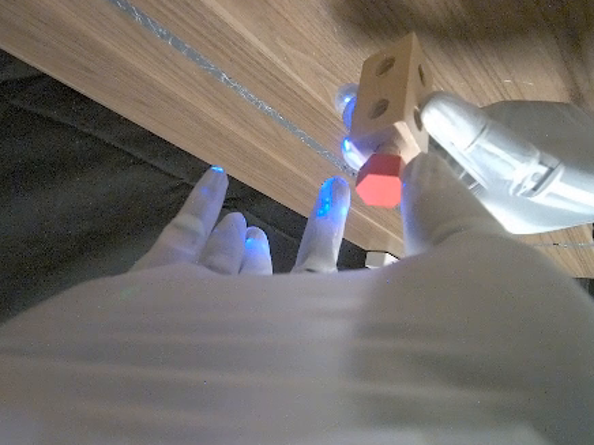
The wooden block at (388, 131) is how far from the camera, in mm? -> That's 145 mm.
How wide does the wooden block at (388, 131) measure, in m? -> About 0.031 m across.
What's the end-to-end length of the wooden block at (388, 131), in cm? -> About 5.6 cm.
